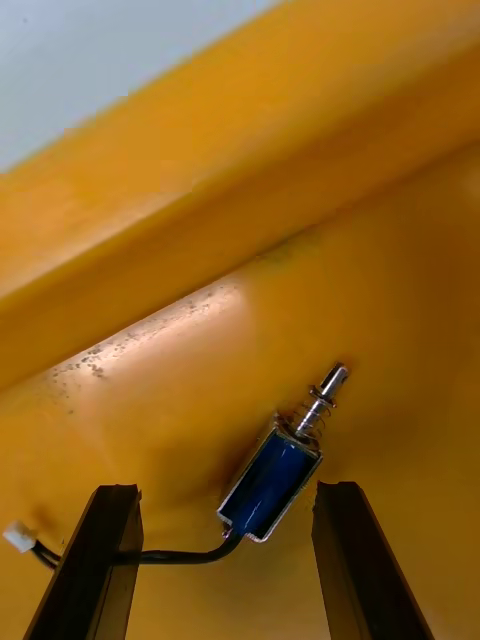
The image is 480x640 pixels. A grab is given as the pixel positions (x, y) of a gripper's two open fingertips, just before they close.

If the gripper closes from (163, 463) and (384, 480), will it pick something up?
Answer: Yes

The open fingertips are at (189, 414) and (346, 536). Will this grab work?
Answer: Yes

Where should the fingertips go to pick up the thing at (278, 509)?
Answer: [[190, 460], [287, 549]]

